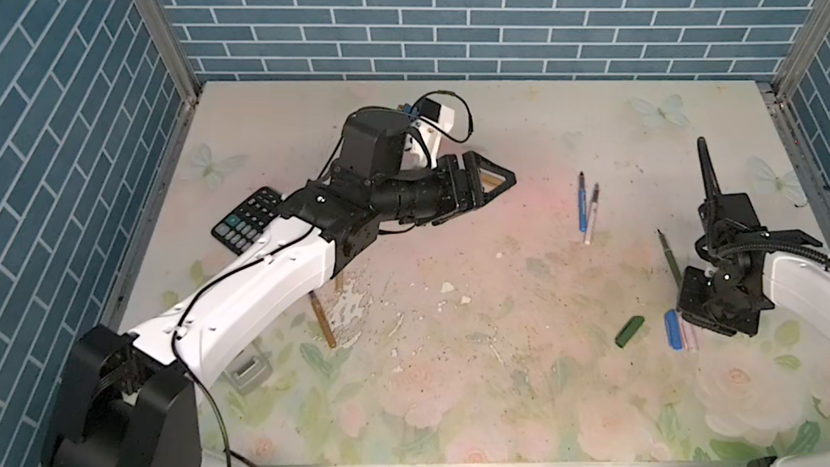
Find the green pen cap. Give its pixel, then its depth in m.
(628, 330), 0.913 m
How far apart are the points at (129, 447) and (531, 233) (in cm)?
69.6
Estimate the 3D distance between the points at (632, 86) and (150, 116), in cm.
92.5
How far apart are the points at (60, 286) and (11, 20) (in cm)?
36.5
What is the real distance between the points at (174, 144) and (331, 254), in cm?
77.6
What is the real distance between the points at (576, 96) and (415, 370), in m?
0.617
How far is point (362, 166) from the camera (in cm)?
62.4
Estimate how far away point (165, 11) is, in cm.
111.8
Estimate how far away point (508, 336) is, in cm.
91.1
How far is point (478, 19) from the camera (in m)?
1.147
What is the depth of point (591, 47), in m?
1.196
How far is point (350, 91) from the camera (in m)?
1.231
